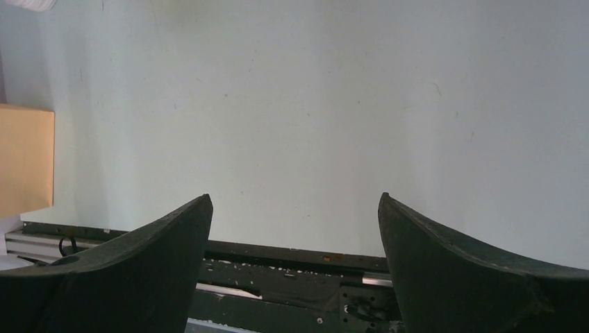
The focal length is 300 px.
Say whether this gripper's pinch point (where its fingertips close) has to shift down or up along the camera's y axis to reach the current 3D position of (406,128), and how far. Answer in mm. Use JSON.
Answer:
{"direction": "up", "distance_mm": 68}

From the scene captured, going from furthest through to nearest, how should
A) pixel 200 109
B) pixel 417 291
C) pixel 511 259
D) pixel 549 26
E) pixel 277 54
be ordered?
pixel 200 109 > pixel 277 54 > pixel 549 26 > pixel 417 291 > pixel 511 259

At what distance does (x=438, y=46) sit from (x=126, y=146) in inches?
21.93

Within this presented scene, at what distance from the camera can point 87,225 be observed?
2.074 feet

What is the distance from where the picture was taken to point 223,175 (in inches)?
19.93

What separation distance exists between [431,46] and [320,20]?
157 millimetres

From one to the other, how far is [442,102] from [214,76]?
1.147 ft

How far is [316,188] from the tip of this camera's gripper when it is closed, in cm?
30.7

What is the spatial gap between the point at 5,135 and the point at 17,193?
117 mm

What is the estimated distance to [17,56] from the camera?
0.65m

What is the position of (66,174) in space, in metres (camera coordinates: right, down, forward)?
(-0.498, 0.017, 0.639)

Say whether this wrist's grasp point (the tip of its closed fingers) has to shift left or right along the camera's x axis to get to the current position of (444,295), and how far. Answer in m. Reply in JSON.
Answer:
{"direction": "right", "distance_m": 0.042}

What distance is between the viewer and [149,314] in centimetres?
8.5

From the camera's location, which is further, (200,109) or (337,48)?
(200,109)

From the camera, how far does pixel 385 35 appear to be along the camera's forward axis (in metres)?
0.40

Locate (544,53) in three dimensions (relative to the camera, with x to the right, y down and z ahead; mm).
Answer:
(290, -132, 347)

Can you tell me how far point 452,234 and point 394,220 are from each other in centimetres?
3.1

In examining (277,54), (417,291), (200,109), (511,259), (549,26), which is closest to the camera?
(511,259)

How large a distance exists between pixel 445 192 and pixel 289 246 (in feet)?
0.80

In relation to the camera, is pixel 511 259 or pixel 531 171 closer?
pixel 511 259

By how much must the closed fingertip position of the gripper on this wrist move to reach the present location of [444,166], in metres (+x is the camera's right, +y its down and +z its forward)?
(0.196, -0.018, 0.244)

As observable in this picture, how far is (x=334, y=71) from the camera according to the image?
42.9 cm

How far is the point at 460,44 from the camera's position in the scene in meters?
0.37

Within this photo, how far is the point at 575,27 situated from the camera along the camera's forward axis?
33.5 centimetres

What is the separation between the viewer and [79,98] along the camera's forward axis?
603 millimetres

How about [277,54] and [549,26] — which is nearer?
[549,26]

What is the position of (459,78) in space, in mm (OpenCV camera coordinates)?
(207, -112, 378)
